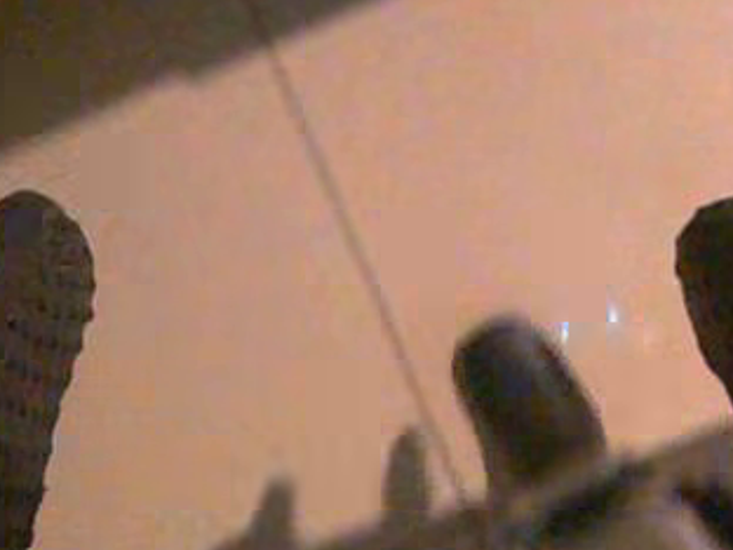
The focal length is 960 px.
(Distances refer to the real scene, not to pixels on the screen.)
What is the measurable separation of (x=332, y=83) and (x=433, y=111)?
0.073 m

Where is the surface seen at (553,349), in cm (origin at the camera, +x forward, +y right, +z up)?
(64.8, 12.2, -4.7)

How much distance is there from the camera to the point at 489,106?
64.9cm

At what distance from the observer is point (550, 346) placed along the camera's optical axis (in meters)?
0.648

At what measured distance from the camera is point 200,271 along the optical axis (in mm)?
673

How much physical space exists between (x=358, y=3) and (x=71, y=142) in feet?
0.752

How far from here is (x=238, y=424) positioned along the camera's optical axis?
0.671 m

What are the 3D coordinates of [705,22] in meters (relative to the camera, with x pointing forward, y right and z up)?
(0.633, 0.225, 0.168)

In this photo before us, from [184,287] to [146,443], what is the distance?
0.111 metres

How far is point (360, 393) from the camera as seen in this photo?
662 millimetres

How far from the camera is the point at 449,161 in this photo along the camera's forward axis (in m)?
0.654

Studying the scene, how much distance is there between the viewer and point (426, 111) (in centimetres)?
65.3

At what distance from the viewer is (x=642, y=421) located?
65.3 cm

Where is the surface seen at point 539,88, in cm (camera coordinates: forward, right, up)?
(64.5, 11.7, 12.7)

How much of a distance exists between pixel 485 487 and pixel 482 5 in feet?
1.060

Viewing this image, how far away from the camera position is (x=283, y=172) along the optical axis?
665mm

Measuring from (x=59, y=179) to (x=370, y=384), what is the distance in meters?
0.266

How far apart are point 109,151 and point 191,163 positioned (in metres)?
0.062
